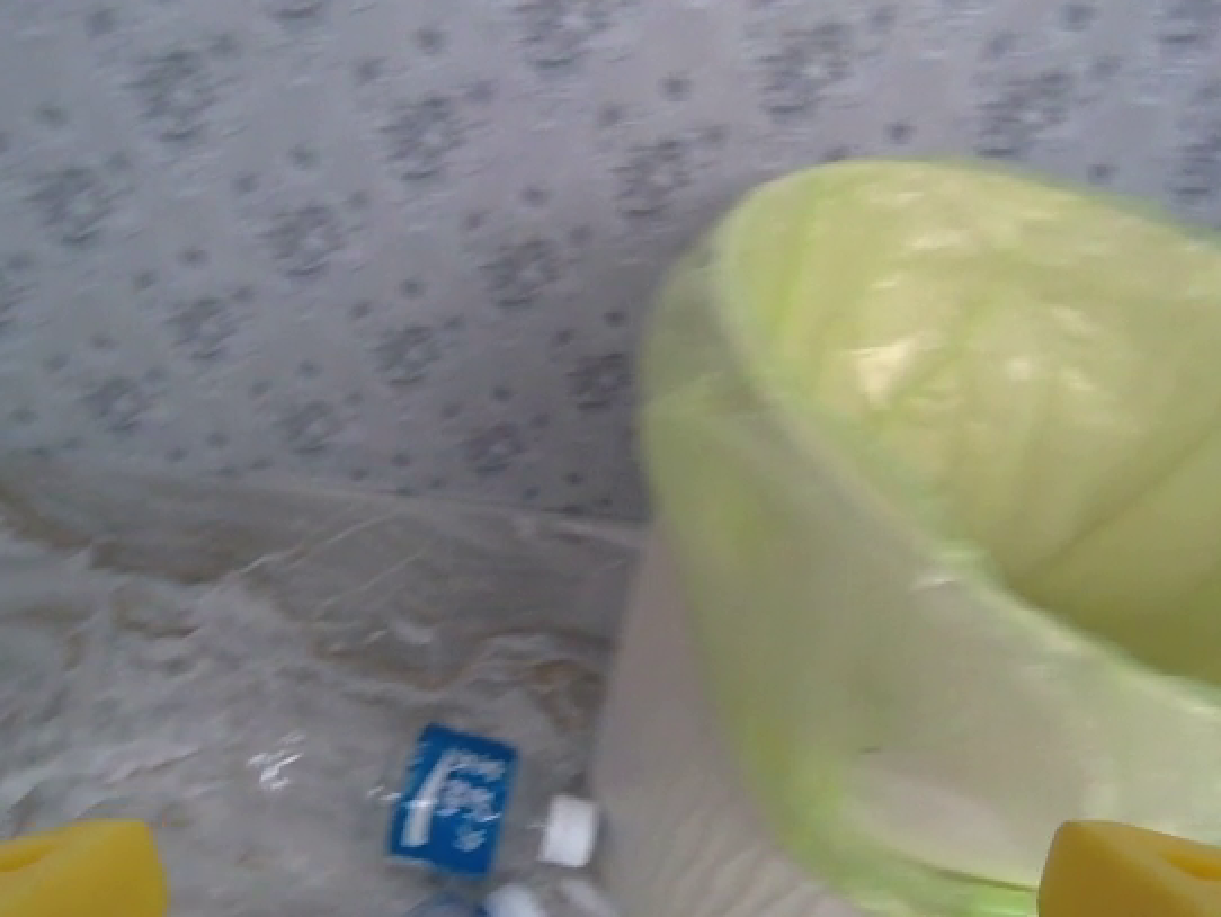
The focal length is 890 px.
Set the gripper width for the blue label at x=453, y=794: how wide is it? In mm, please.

45 mm

